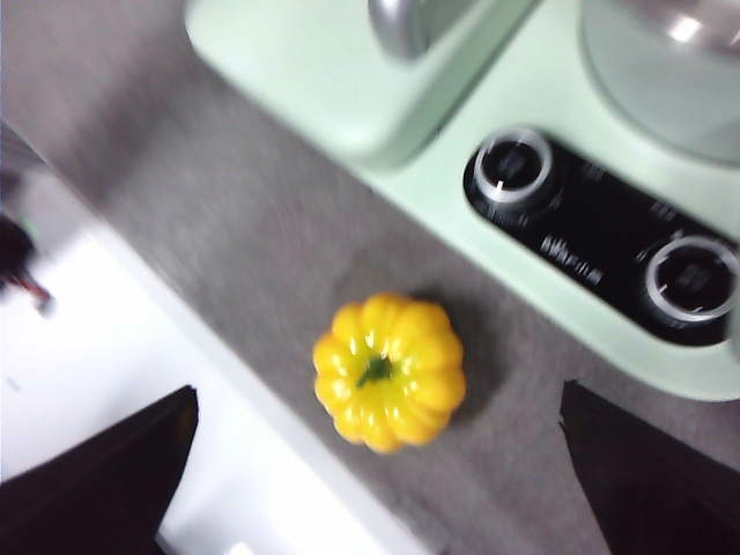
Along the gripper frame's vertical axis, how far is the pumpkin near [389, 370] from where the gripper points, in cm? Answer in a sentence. Move the gripper 7 cm down.
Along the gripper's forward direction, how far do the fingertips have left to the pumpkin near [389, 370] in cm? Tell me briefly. Around 13 cm to go.
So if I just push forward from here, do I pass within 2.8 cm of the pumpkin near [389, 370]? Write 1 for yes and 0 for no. 0
